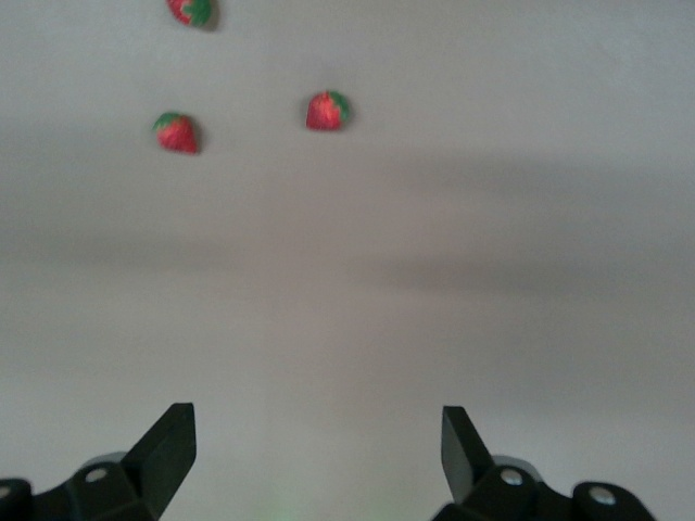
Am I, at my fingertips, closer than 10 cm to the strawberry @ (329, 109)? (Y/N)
N

